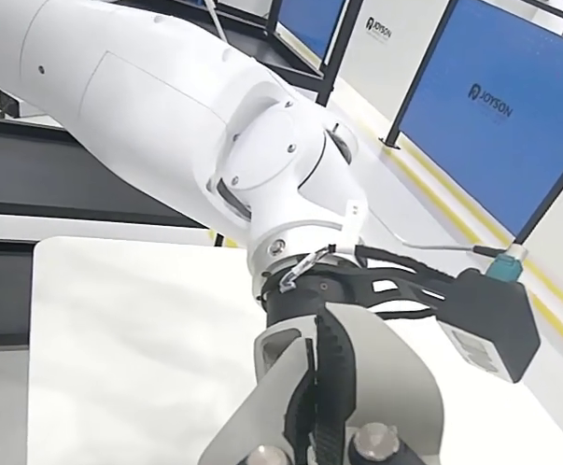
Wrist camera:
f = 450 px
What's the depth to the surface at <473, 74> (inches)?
Close to 74.4 inches.
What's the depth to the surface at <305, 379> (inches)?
The camera is 4.2 inches from the surface at <305, 379>.
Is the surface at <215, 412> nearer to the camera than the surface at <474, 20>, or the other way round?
The surface at <215, 412>, I think.
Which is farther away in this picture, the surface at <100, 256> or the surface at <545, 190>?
The surface at <545, 190>, I'd say.
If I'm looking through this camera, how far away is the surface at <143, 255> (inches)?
Close to 20.1 inches.
